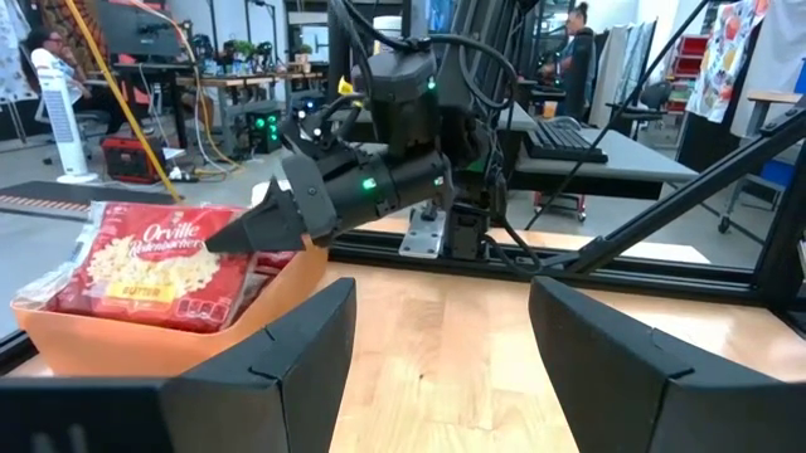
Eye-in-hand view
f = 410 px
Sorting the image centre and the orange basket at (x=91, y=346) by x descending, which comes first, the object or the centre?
the centre
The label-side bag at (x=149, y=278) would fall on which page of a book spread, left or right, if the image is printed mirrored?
right
